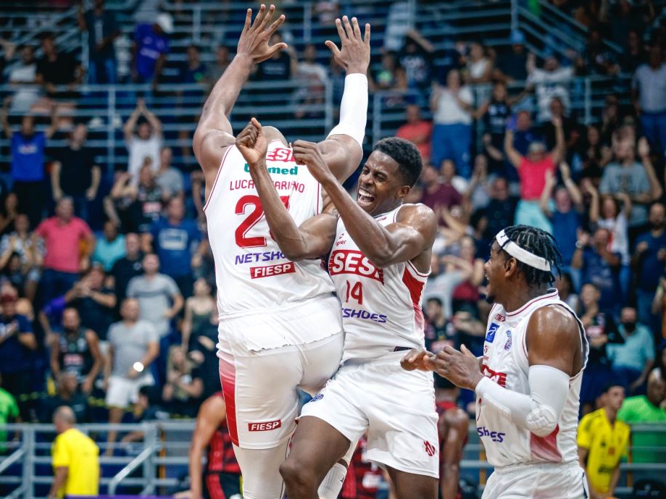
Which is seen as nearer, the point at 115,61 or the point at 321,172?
the point at 321,172

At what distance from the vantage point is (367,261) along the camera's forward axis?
20.2 feet

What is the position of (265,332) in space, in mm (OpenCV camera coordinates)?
(-401, 492, 5819)

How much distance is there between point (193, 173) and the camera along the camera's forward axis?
57.9ft

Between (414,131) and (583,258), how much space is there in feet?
13.6

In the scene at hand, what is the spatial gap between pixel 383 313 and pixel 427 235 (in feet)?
1.86

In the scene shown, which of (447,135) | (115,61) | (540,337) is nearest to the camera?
(540,337)

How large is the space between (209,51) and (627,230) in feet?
33.9

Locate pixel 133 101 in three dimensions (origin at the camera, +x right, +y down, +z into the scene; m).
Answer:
(-4.01, -2.99, 19.62)

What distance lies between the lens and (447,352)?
218 inches

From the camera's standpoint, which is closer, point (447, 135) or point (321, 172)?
point (321, 172)

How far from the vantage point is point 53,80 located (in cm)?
1971

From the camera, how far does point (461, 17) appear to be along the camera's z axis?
19354 millimetres

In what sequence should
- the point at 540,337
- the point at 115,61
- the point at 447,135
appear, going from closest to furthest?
the point at 540,337
the point at 447,135
the point at 115,61

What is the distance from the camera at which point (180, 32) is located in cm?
2174

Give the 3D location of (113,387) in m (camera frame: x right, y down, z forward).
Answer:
(-3.21, 2.03, 14.28)

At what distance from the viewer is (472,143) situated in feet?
55.3

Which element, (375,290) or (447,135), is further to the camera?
(447,135)

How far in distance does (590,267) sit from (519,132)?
308 centimetres

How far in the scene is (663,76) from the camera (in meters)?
15.9

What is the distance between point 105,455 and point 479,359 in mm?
9572

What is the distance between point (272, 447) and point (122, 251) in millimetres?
10975

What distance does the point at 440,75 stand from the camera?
18.3m
